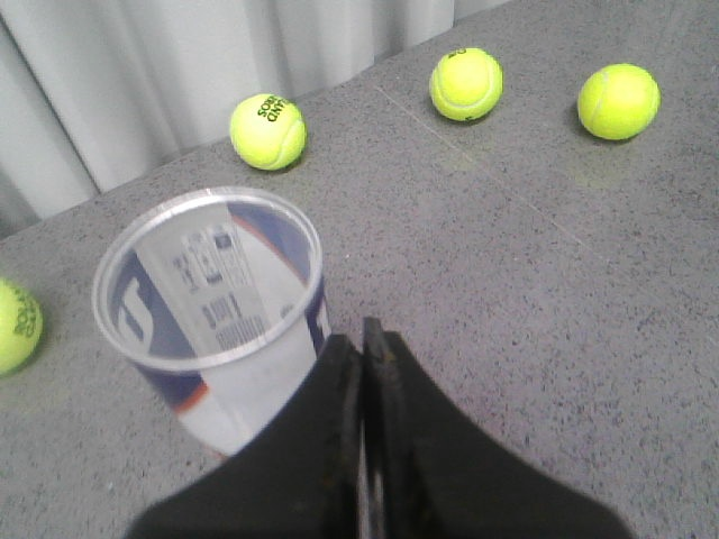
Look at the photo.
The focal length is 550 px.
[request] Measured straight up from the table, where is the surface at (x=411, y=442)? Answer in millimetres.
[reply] It's 280 mm up.
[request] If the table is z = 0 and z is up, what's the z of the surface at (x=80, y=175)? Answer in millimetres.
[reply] It's 25 mm up.
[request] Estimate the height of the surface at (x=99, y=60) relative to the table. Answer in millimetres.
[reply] Its height is 110 mm.
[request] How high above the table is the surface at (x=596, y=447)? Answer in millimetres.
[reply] It's 0 mm up.
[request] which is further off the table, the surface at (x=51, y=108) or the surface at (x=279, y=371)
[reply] The surface at (x=279, y=371) is higher.
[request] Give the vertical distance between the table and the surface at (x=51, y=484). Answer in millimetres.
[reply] Its height is 0 mm.
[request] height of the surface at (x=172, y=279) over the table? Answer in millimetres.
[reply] Its height is 177 mm.
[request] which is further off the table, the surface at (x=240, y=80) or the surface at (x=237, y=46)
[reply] It's the surface at (x=237, y=46).
